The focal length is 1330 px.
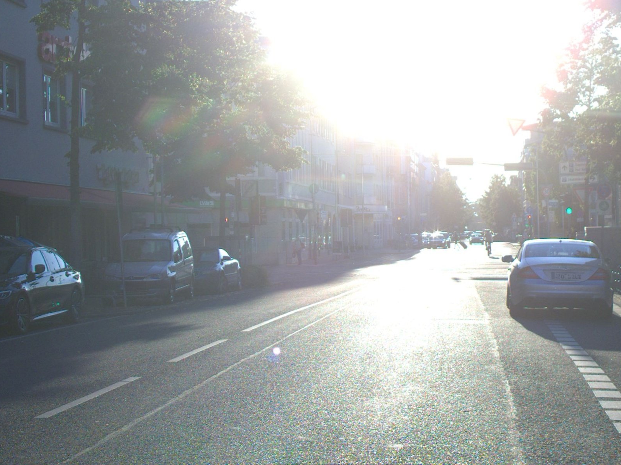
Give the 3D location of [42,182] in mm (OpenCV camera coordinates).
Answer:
(-7099, -1319, 35358)

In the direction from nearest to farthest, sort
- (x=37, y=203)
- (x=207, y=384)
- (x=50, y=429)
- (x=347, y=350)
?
(x=50, y=429), (x=207, y=384), (x=347, y=350), (x=37, y=203)

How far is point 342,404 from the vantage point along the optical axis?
1255cm

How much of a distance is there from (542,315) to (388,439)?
13506 millimetres

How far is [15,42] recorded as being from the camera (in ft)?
110

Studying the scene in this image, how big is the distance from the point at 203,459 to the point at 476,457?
1.97 meters

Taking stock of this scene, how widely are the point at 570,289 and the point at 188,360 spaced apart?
27.6ft

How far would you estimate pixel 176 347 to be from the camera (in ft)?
64.9

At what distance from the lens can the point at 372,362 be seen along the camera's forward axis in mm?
16770

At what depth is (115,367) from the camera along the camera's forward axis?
55.5 feet

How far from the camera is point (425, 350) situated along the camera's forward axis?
730 inches

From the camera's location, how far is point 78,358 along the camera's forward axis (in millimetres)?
18584

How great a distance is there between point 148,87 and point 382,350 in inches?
441

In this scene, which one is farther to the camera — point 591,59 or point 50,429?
point 591,59

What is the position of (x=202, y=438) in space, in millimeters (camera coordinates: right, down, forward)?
(-859, 1623, 10531)

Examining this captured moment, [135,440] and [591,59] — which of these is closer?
[135,440]

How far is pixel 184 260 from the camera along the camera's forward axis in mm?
31900

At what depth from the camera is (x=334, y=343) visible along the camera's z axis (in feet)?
64.3

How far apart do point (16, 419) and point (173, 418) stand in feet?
4.82

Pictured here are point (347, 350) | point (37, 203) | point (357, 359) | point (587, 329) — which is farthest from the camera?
point (37, 203)

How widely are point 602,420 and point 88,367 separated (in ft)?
24.9

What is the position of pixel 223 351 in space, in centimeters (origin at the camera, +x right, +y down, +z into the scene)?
(-123, 166, 1873)
